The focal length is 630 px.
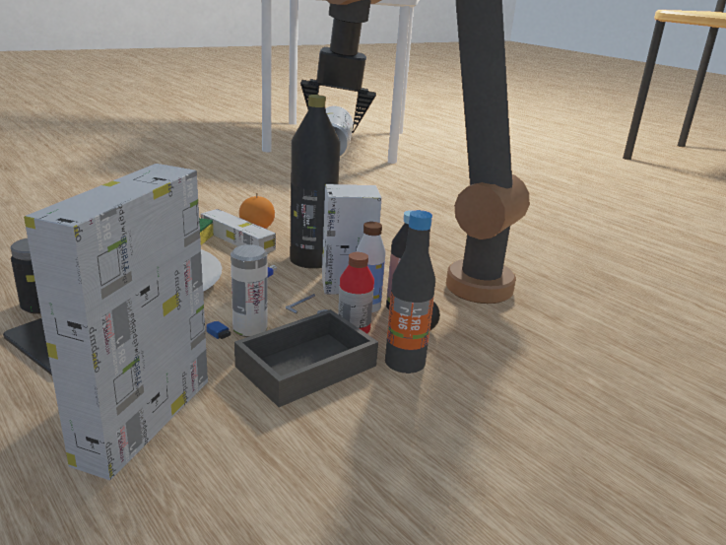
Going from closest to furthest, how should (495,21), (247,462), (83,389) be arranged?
(83,389) < (247,462) < (495,21)

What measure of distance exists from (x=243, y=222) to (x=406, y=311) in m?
0.543

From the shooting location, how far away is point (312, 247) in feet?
3.868

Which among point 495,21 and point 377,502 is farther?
point 495,21

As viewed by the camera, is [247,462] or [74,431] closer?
[74,431]

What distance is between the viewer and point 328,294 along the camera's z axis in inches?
43.65

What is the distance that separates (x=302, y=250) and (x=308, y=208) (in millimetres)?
86

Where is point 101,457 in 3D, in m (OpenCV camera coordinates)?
(-0.278, 0.197, 0.677)

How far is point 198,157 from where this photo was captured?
1.814 meters

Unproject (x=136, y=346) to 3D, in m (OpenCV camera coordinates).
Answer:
(-0.244, 0.080, 0.685)

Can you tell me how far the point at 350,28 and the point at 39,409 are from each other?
785 millimetres

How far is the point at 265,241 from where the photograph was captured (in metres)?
1.233

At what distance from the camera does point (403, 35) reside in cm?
172.7

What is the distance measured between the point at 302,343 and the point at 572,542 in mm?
463

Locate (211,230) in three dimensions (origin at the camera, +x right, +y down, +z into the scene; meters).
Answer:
(-0.309, -0.086, 1.293)

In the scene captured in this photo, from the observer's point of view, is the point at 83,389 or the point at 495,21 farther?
the point at 495,21

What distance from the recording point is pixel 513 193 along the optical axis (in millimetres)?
1062

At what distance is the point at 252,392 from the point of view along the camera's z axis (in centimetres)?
84.3

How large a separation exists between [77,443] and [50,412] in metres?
0.129

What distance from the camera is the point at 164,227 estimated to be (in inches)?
27.18

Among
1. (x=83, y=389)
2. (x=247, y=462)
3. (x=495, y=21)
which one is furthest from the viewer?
(x=495, y=21)

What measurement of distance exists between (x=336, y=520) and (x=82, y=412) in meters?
0.286

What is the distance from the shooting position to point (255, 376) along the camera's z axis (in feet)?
2.790
